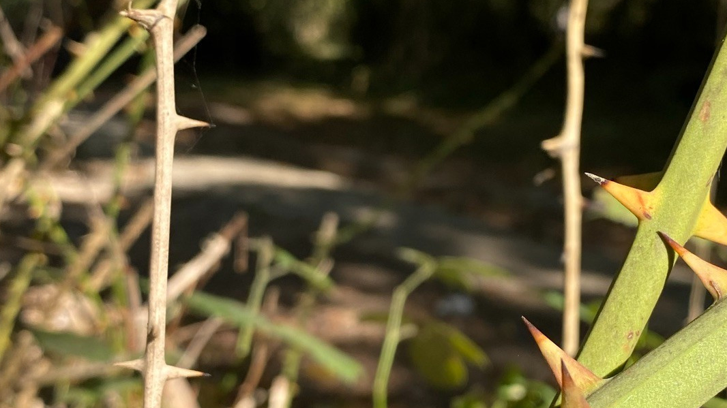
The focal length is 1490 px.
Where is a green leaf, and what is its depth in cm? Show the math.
Position in the image: (279, 332)
Opposite edges: (191, 293), (363, 373)
Apparent size = √((363 - 191)² + (373 - 293)²) = 190 px
Actual size ≈ 9.0 cm
Depth = focal length · actual size / apparent size = 1490 · 9.0 / 190 = 70.6 cm
